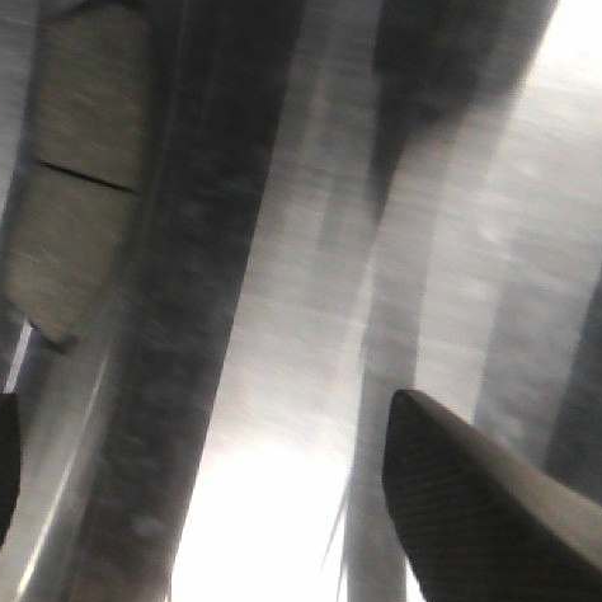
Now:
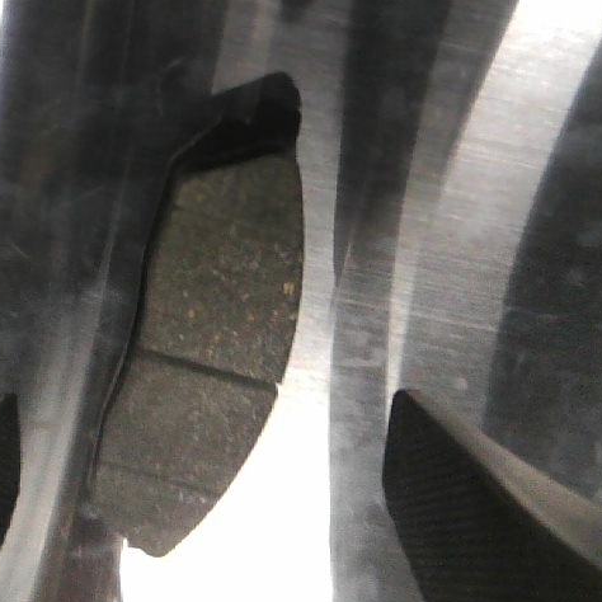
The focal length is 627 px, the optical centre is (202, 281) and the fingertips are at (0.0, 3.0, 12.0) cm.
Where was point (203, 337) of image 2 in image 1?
[78, 149]
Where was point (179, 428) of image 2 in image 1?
[69, 228]
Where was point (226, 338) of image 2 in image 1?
[95, 150]
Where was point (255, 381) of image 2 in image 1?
[121, 188]
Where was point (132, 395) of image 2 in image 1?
[33, 200]
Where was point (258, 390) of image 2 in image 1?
[124, 195]
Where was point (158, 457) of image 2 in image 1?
[56, 252]
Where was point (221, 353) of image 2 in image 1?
[93, 163]
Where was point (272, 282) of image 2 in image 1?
[123, 105]
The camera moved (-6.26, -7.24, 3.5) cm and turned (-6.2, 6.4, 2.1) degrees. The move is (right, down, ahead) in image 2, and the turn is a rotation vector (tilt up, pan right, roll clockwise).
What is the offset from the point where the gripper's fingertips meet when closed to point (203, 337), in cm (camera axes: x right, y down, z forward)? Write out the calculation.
In image 1: (78, 149)
Lens distortion: small
Corrected for the turn = (78, 149) rotated by (6.2, -6.4, -2.1) degrees = (-8, 77)
Disparity in y = 77 − 337 = -260 px
Pixels from centre = 77 − 281 = -204 px
Depth = (focal length × move down − pixels from centre × move ahead) ÷ disparity = (627 × (-7.24) − (-204) × 3.5) ÷ (-260) = (-4539.48 − (-714)) ÷ (-260) = -3825.48 ÷ (-260) = 14.7 cm
Right of the camera = (x − centre x) × depth ÷ focal length = (203 − 202) × 14.7 ÷ 627 = 0.0 cm
Down from the camera = (y − centre y) × depth ÷ focal length = (337 − 281) × 14.7 ÷ 627 = 1.3 cm
From the fingertips = (right, down, depth) − fingertips = (0.0, 1.3, 14.7) − (0.0, 3.0, 12.0) = (0.0, -1.7, 2.7) cm
Between the fingers? no
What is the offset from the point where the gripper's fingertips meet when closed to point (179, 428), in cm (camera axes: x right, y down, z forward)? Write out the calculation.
In image 1: (69, 228)
Lens distortion: small
Corrected for the turn = (69, 228) rotated by (6.2, -6.4, -2.1) degrees = (-12, 162)
Disparity in y = 162 − 428 = -266 px
Pixels from centre = 162 − 281 = -119 px
Depth = (focal length × move down − pixels from centre × move ahead) ÷ disparity = (627 × (-7.24) − (-119) × 3.5) ÷ (-266) = (-4539.48 − (-416.5)) ÷ (-266) = -4122.98 ÷ (-266) = 15.5 cm
Right of the camera = (x − centre x) × depth ÷ focal length = (179 − 202) × 15.5 ÷ 627 = -0.6 cm
Down from the camera = (y − centre y) × depth ÷ focal length = (428 − 281) × 15.5 ÷ 627 = 3.6 cm
From the fingertips = (right, down, depth) − fingertips = (-0.6, 3.6, 15.5) − (0.0, 3.0, 12.0) = (-0.6, 0.6, 3.5) cm
Between the fingers? no
